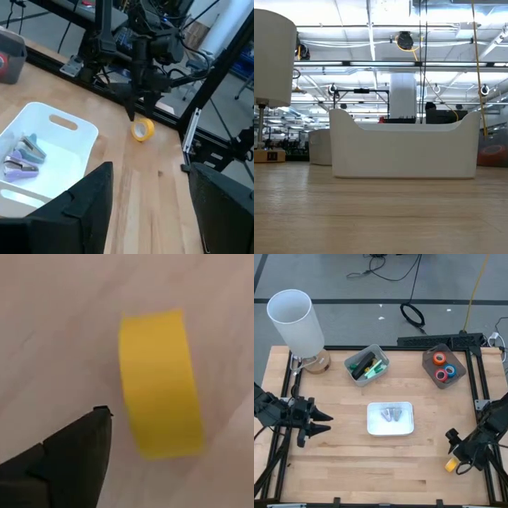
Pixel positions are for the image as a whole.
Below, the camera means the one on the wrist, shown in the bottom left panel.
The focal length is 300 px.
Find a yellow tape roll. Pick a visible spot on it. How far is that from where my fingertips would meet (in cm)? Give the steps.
Where the fingertips would meet: at (185, 416), depth ≈ 10.9 cm
Yellow tape roll: at (159, 382), depth ≈ 10.1 cm
Forward = object depth − fingertip depth = 10.1 − 10.9 = -0.8 cm
Right of the fingertips ≈ -0.9 cm
Down from the fingertips ≈ -1.3 cm
Distance = √(forward² + right² + down²) = √((-0.8)² + (-0.9)² + (-1.3)²) = 1.8 cm
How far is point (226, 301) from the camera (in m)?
0.168
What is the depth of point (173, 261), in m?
0.177
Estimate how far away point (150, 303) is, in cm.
17.3
